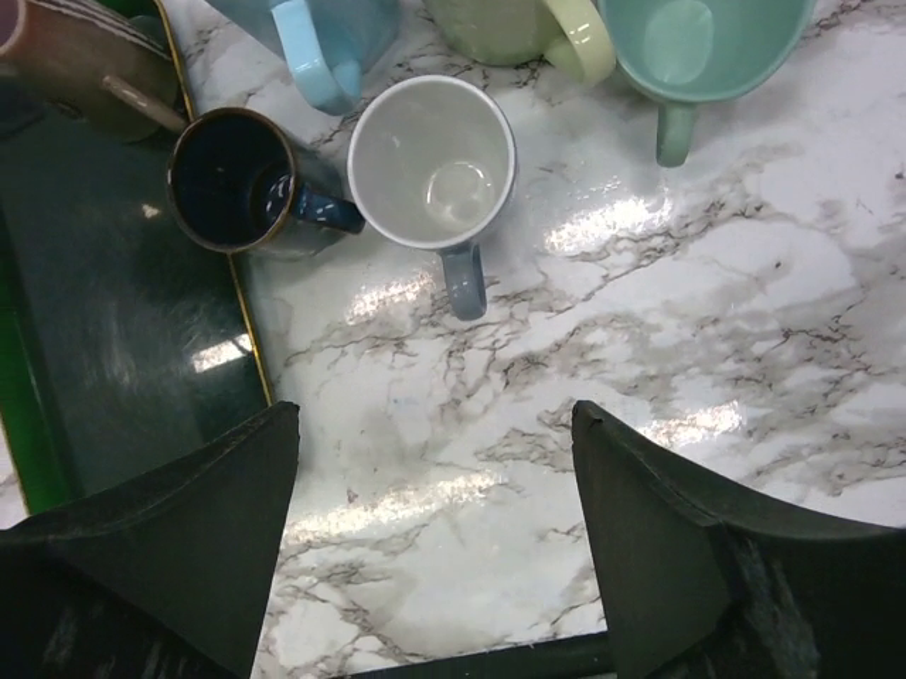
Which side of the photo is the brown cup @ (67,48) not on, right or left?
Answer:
right
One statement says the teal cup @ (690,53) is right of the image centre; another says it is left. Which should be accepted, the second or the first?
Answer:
the first
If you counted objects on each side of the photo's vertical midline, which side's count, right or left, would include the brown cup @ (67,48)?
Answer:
left
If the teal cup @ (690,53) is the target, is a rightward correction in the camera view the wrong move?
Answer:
no
